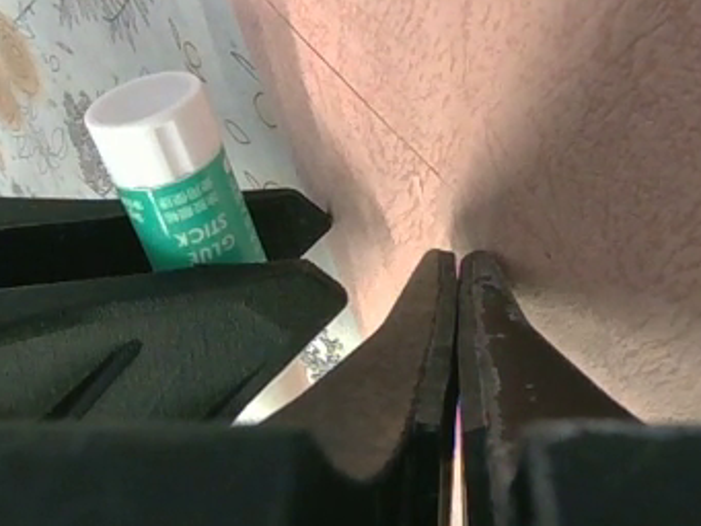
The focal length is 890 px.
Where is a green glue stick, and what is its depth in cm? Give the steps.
Position in the image: (151, 116)
Endpoints: (135, 81), (208, 265)
Span in the image = sqrt((208 - 135)^2 + (265 - 81)^2) = 198 px
Actual span: about 3.4 cm
Depth = focal length * actual span / span in the image = 890 * 3.4 / 198 = 15.3 cm
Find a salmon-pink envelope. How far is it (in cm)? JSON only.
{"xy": [490, 23], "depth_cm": 12.4}
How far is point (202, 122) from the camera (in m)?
0.147
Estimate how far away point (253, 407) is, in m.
0.183
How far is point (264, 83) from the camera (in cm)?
17.9
